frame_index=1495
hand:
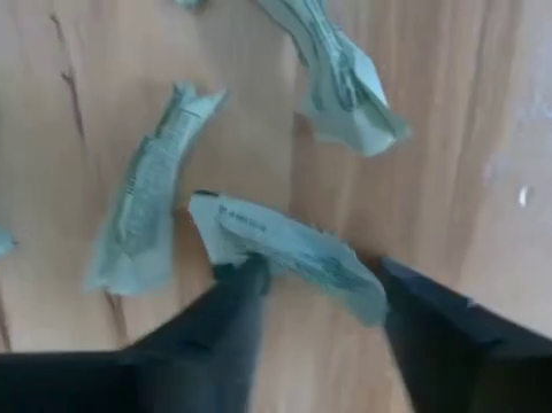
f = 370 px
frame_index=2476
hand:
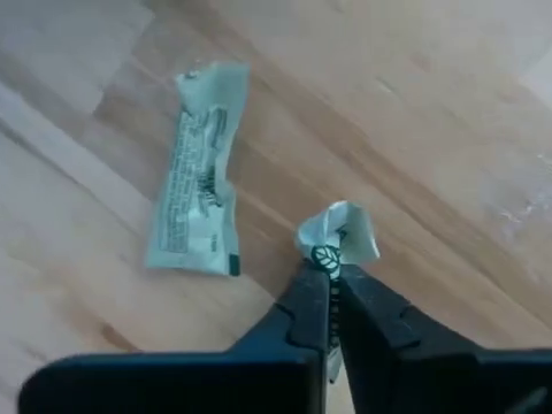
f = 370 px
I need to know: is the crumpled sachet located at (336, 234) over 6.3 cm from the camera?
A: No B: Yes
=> B
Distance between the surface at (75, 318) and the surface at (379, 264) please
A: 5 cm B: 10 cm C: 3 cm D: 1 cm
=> B
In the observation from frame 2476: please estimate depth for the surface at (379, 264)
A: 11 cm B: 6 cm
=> A
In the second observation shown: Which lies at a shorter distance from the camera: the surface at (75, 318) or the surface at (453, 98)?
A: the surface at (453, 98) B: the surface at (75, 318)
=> A
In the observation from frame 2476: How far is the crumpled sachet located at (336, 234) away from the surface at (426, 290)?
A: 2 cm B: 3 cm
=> B
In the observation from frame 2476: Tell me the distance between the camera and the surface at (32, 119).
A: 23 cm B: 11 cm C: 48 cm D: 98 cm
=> B
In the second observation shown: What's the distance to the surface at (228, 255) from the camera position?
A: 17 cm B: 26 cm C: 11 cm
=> C
